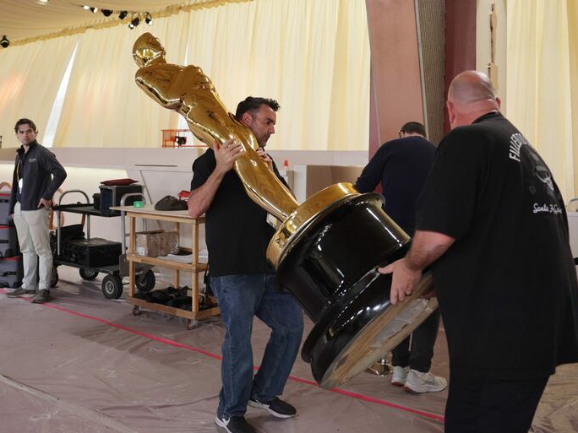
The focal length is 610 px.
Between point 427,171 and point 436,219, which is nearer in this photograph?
point 436,219

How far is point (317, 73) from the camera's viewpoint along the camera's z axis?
1043cm

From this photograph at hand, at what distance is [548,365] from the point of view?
1.50 metres

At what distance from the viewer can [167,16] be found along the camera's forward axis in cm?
1272

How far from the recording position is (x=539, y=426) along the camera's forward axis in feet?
9.52

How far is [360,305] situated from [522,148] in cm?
66

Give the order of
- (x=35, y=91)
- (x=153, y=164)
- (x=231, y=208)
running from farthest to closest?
(x=35, y=91), (x=153, y=164), (x=231, y=208)

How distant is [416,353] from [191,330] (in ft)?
5.86

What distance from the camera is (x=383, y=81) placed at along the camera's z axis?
3.91 metres

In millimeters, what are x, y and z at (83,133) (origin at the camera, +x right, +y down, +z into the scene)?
(-4908, -1975, 14542)

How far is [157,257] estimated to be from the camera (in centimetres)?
482

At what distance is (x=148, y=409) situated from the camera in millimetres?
3028

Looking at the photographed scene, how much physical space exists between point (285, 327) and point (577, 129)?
220 inches

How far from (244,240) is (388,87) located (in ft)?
6.25

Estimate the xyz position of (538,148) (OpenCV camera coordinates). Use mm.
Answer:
(2921, -801, 7153)

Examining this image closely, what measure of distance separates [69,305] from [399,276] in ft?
14.5

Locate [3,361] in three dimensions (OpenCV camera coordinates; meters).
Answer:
(-1.72, 0.88, 3.68)

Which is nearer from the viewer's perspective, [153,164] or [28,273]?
[28,273]

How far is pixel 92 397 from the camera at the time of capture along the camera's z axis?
3168mm

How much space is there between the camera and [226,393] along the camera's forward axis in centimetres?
264

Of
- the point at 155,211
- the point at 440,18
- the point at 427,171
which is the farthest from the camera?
the point at 155,211

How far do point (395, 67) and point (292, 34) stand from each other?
290 inches

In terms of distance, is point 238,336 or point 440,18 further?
point 440,18
